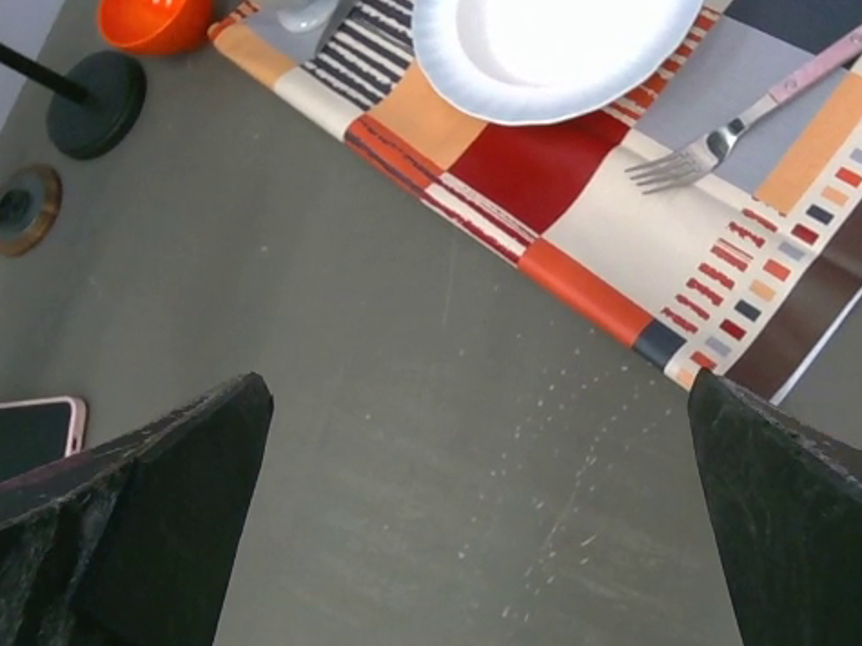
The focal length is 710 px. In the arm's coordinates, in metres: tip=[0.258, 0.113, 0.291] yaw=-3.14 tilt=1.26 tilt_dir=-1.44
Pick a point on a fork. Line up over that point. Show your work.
Fork: at (705, 155)
Where the gripper would land: (667, 498)
Offset right in the image: about 0.041 m
Offset up in the image: about 0.203 m
Image right, in the arm's axes = (cos(yaw), sin(yaw)) = (cos(-3.14), sin(-3.14)) = (-1.000, -0.002)
Image up, in the arm's axes = (-sin(yaw), cos(yaw)) = (0.002, -1.000)
Move = offset right * image right + offset up * image up = 0.041 * (-1.000, -0.002) + 0.203 * (0.002, -1.000) = (-0.041, -0.203) m
New position = tip + move = (0.258, 0.113) + (-0.041, -0.203) = (0.217, -0.090) m
Length of the move = sqrt((-0.041)^2 + (-0.203)^2) = 0.207 m
Already lined up (within 0.02 m)? 0.207 >= 0.02, so no
